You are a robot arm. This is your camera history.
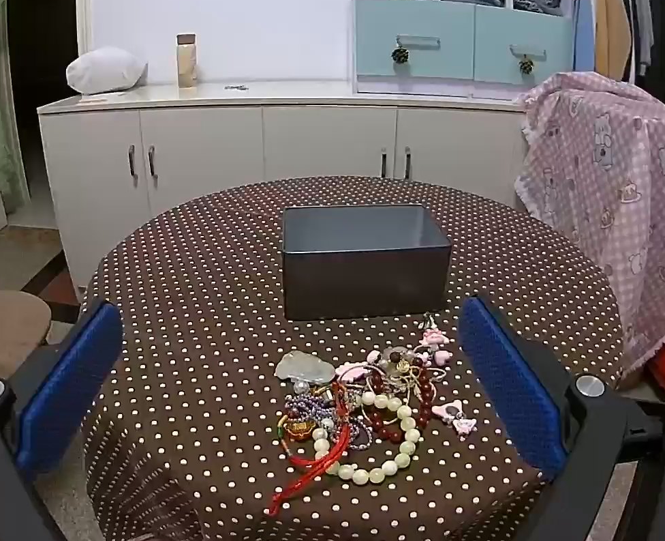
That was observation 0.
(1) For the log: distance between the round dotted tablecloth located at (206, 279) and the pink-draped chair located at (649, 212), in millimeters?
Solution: 876
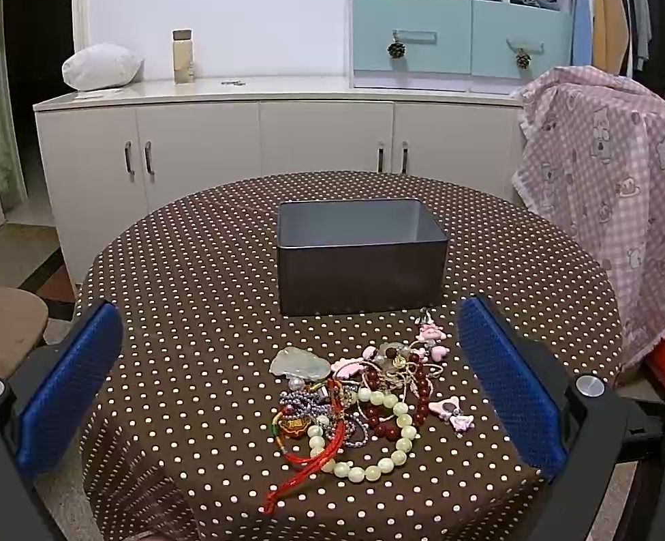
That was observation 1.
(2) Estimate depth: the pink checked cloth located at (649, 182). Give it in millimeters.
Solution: 706
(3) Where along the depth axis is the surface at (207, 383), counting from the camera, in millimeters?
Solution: 284
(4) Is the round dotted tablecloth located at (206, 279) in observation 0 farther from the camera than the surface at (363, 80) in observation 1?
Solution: No.
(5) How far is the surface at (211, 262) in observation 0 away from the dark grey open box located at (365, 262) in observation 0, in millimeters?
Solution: 183
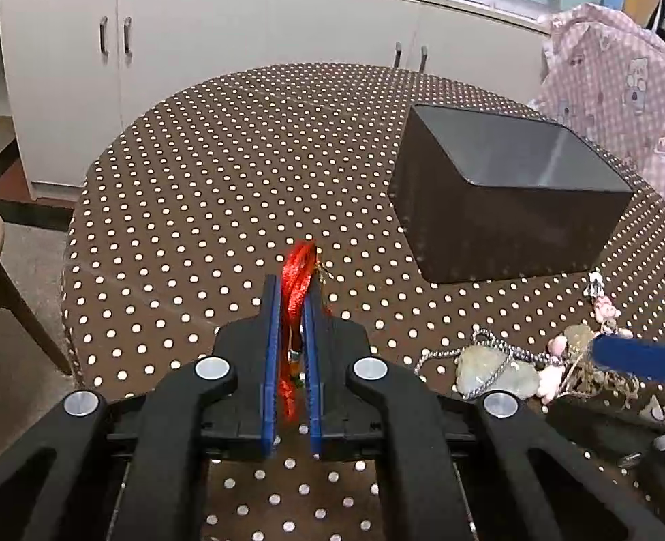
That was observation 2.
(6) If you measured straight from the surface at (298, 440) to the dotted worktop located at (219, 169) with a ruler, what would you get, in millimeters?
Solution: 191
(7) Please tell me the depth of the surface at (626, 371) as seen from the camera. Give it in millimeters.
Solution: 153
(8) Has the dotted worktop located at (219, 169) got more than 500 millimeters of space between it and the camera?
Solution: No.
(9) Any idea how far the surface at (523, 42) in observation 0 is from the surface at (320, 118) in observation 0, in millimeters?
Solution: 687
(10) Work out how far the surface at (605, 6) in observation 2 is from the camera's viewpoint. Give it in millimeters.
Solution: 868
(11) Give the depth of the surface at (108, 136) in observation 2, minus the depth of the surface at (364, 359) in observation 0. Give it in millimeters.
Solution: 700
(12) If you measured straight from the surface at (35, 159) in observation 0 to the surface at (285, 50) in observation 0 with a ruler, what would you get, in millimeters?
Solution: 1788
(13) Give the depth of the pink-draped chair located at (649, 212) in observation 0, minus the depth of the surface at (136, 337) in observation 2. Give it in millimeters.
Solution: 546
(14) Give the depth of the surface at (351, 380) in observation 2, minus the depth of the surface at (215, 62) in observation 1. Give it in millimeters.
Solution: -1321
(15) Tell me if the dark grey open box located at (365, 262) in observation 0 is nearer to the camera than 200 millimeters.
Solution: No.
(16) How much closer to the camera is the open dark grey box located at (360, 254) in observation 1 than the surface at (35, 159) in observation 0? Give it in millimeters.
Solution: 1716
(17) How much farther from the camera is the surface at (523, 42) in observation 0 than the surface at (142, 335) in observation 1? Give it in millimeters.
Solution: 742
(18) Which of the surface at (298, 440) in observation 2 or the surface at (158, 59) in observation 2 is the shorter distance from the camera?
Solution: surface at (298, 440) in observation 2
